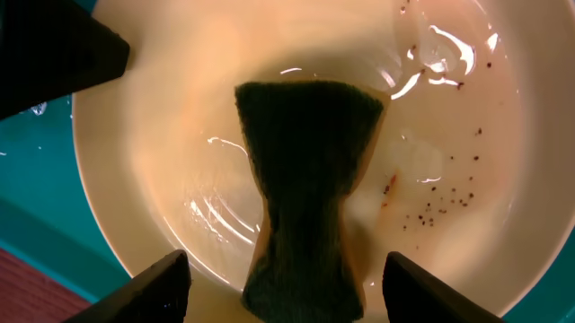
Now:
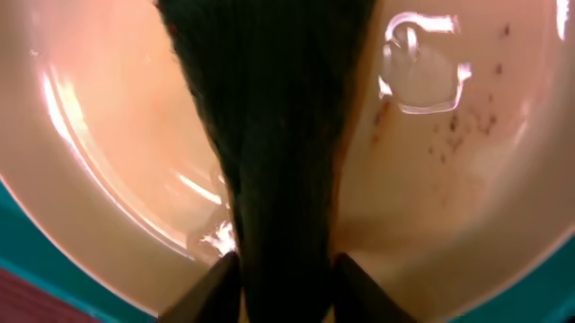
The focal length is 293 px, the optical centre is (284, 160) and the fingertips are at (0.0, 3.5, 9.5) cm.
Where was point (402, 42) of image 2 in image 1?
[405, 136]
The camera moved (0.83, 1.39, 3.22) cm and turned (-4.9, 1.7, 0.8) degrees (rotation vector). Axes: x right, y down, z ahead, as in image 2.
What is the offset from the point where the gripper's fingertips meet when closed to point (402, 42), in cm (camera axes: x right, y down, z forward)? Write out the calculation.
Same point in image 1: (405, 136)
Lens distortion: small
With the camera's turn undone = (405, 136) rotated by (4.9, -1.7, -0.8) degrees = (396, 109)
Parallax in y = 109 - 42 = 67 px
Pixels from centre = 109 - 160 = -51 px
Depth = (focal length · move down - pixels from centre · move ahead) / parallax = (293 · 1.39 - (-51) · 3.22) / 67 = (407.27 - (-164.22)) / 67 = 571.49 / 67 = 8.5 cm
Right of the camera = (x - centre x) · depth / focal length = (402 - 284) · 8.5 / 293 = 3.4 cm
Down from the camera = (y - centre y) · depth / focal length = (42 - 160) · 8.5 / 293 = -3.4 cm
From the fingertips = (right, down, depth) - fingertips = (3.4, -3.4, 8.5) - (0.0, 3.5, 9.5) = (3.4, -6.9, -1.0) cm
Between the fingers? no
